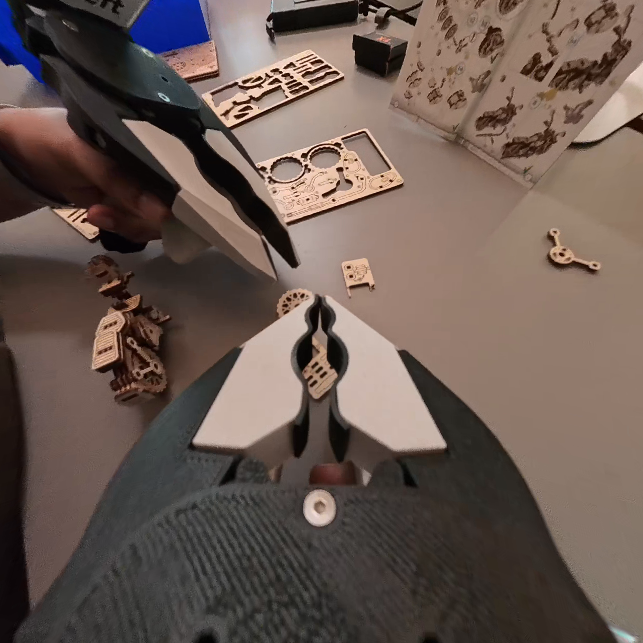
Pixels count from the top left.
Pixel (418, 252): less than 0.5 m from camera? Yes.
Would you say pixel (640, 69) lies more than 0.1 m from where the camera is? Yes.
Tell me how much more distant pixel (18, 101) is than pixel (252, 131). [m] Approx. 0.081 m.
